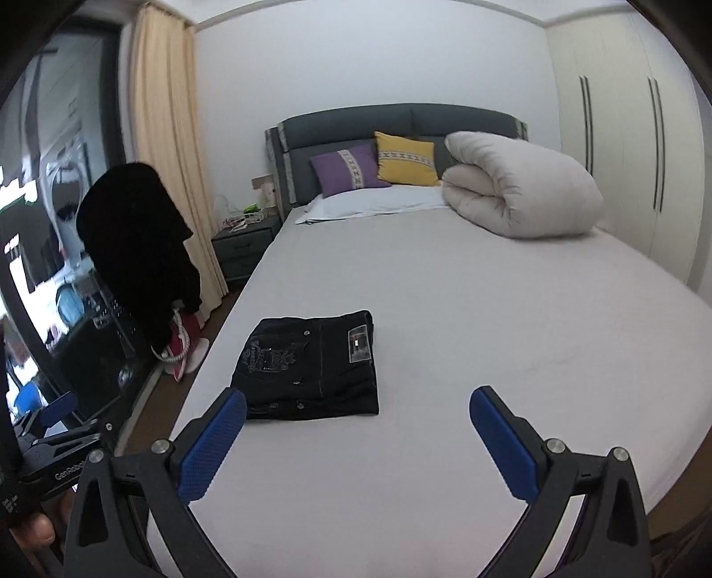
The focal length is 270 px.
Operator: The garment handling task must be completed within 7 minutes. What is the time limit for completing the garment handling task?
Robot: The time limit for the task is 7 minutes.
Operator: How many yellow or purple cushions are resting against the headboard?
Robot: Two cushions
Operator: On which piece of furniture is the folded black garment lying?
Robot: Bed
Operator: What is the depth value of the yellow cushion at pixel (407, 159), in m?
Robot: 1.60
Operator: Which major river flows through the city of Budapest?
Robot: The Danube
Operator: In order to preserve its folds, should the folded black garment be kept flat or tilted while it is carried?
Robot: Flat
